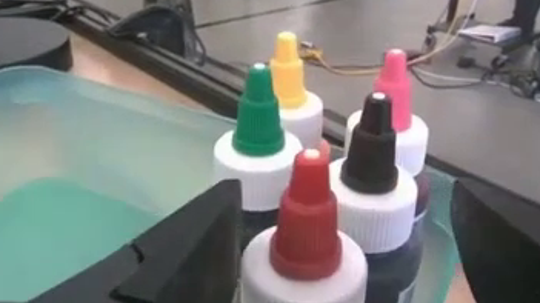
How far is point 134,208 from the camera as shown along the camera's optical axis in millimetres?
284

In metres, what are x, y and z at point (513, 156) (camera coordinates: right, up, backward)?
(0.989, -0.019, -1.975)

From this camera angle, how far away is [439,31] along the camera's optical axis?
3141mm

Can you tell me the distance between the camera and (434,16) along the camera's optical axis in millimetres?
3644

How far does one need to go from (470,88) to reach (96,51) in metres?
2.413

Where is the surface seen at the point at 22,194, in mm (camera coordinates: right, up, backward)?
(-140, -24, -294)

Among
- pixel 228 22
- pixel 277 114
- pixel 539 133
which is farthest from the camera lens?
pixel 228 22

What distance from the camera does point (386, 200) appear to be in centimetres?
12.7

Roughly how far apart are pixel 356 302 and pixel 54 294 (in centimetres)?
6.1

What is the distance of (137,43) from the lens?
1.595 ft

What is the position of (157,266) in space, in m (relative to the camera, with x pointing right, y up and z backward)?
(-0.015, -0.015, -0.070)

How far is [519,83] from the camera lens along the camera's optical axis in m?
2.602

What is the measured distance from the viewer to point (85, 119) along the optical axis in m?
0.292

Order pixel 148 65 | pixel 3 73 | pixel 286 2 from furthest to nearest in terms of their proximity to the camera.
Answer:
1. pixel 286 2
2. pixel 148 65
3. pixel 3 73

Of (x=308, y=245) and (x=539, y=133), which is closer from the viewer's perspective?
(x=308, y=245)

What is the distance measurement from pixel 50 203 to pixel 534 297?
26.8cm

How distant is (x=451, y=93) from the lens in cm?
250.7

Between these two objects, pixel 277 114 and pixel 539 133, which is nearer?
pixel 277 114

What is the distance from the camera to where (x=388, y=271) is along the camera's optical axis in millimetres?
129

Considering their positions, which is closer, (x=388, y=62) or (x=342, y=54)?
(x=388, y=62)

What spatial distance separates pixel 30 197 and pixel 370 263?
0.228 metres

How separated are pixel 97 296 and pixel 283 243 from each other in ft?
0.151

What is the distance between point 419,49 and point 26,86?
2998 millimetres
